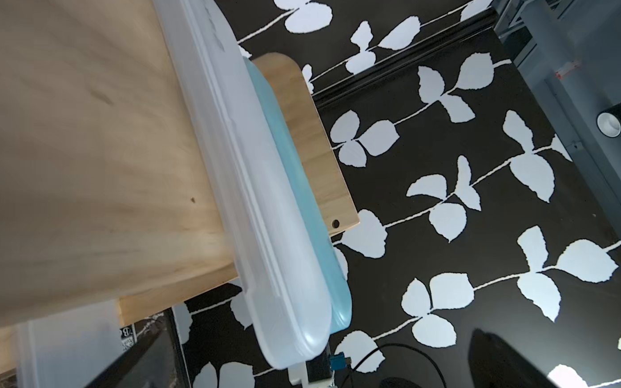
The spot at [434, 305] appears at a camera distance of sixty-five centimetres.
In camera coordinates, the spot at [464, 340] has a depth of sixty-two centimetres.
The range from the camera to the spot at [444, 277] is sixty-five centimetres.
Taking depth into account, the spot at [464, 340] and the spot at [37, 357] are sixty-seven centimetres apart.
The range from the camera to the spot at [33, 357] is twenty-three centimetres.
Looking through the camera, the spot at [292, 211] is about seventeen centimetres away.
